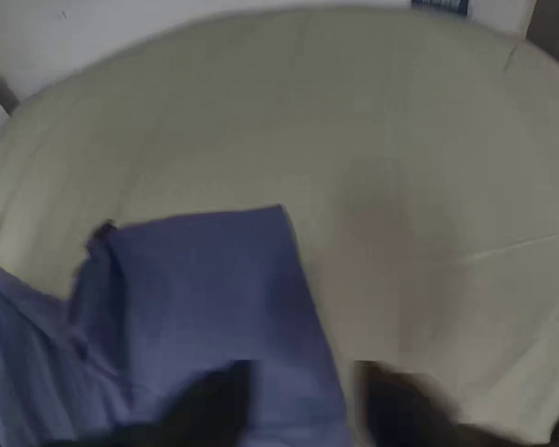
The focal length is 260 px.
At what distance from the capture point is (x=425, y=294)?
6.15 inches

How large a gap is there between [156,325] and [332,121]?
0.257 m

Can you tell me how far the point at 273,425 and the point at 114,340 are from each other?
0.166 m

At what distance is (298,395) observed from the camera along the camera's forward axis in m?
0.157

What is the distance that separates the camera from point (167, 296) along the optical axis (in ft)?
0.704

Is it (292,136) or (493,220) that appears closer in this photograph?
(493,220)

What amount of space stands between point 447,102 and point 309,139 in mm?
180

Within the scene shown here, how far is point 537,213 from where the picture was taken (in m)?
0.162

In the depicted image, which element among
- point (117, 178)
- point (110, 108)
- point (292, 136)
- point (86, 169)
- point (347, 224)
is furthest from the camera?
point (110, 108)

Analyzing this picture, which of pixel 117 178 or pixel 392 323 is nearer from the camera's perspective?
pixel 392 323

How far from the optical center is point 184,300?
0.687ft

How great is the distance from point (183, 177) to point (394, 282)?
21.2cm

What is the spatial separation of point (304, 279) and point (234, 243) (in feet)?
0.216

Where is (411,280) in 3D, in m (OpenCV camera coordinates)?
(0.090, 0.038, 0.163)

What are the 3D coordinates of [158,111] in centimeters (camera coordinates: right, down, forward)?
(-17.7, -16.3, 33.9)

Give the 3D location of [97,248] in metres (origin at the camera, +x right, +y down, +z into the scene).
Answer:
(-0.184, 0.020, 0.228)

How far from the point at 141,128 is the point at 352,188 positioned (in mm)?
294

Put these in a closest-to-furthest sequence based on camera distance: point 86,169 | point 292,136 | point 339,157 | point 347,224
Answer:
point 347,224, point 339,157, point 292,136, point 86,169

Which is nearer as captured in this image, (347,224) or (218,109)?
(347,224)

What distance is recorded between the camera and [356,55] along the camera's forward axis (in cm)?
33.8

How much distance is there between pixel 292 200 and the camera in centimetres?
21.3

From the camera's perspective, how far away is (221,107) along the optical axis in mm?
307

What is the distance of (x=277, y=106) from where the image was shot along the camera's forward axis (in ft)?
0.940
